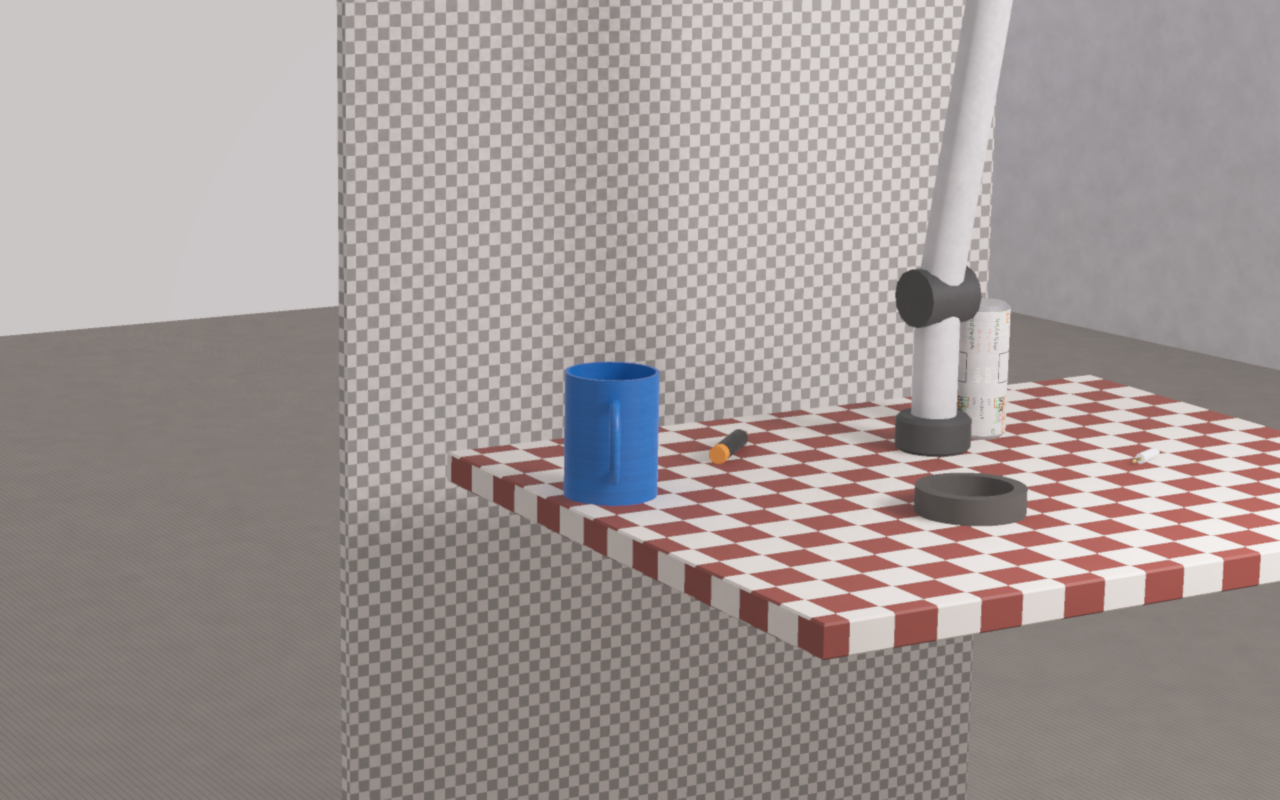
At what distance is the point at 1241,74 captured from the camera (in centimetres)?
677.9

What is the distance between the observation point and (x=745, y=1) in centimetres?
311.8

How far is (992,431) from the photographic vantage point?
2886mm

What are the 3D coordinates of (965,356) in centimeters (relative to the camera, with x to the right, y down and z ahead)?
(32.0, -4.3, 287.4)

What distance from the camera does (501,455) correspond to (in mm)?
2794

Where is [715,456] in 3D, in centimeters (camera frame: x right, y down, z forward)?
(7.1, 5.4, 277.2)

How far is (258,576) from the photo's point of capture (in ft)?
16.341

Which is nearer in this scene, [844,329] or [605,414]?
[605,414]

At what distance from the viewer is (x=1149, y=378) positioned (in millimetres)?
6684

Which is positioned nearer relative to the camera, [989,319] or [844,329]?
[989,319]

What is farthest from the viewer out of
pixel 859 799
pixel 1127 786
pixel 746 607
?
pixel 1127 786

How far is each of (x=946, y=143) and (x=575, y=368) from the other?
41.7 cm

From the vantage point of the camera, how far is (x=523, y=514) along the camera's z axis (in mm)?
2683

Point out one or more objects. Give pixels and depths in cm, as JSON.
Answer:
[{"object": "mug", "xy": [611, 433], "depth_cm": 256.5}]

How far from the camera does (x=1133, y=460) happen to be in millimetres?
2791

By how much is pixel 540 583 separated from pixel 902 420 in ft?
1.651

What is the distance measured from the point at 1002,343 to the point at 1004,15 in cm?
34.6

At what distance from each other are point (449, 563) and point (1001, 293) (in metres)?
4.577
